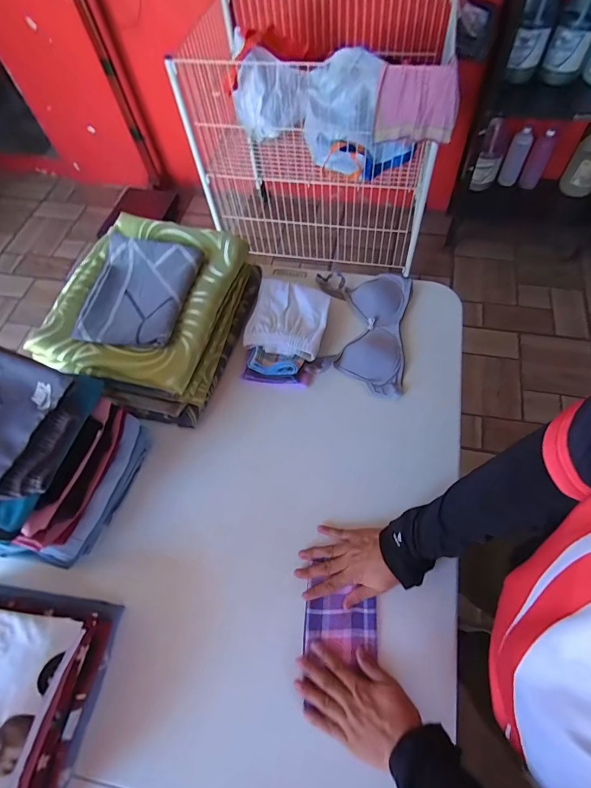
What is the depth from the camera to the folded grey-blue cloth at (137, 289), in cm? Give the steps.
Edge pixels: (161, 241), (118, 347)
Physical span parallel to the image plane ~ 19.8 cm
Span in pixels = sqrt((161 - 118)**2 + (347 - 241)**2) = 114 px
Focal length ~ 360 px
Distance = focal length * physical span / span in pixels = 360 * 19.8 / 114 = 62.5 cm
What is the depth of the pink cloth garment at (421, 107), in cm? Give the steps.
Edge pixels: (377, 101), (458, 101)
Physical span parallel to the image plane ~ 25.0 cm
Span in pixels = 458 - 377 = 81 px
Distance = focal length * physical span / span in pixels = 360 * 25.0 / 81 = 111.1 cm
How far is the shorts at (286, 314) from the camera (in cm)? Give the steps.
Edge pixels: (253, 311), (325, 327)
Physical span parallel to the image plane ~ 14.3 cm
Span in pixels = sqrt((325 - 253)**2 + (327 - 311)**2) = 74 px
Distance = focal length * physical span / span in pixels = 360 * 14.3 / 74 = 69.6 cm
